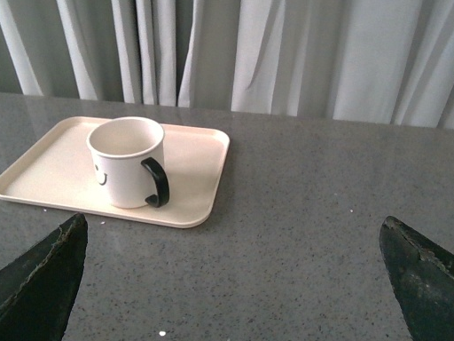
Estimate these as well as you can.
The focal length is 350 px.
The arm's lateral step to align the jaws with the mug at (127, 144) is 12 centimeters left.
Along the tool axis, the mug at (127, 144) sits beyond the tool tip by 35 centimeters.
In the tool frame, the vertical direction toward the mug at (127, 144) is down.
